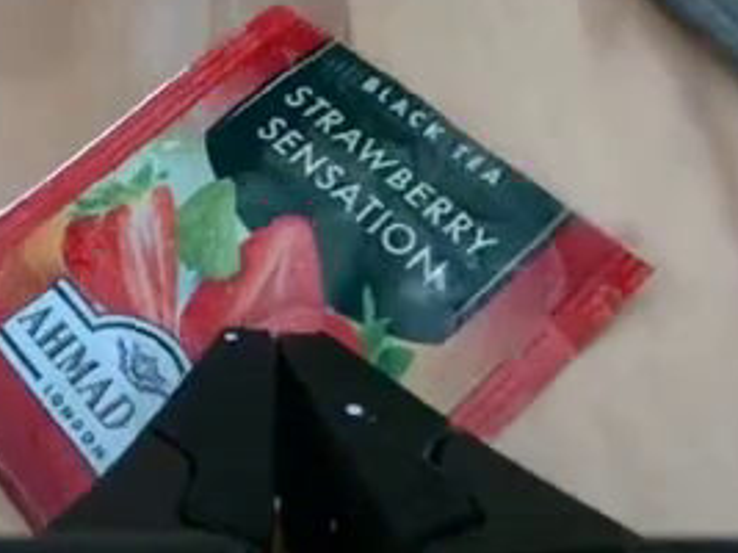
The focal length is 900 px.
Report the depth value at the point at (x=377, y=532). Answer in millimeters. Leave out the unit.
70
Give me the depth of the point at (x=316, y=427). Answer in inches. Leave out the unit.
3.3
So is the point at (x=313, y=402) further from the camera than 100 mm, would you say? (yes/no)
No.
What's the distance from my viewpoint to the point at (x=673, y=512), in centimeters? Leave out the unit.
10.0
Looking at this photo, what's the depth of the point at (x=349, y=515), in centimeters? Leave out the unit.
7.6
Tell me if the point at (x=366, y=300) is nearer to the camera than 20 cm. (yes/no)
Yes.
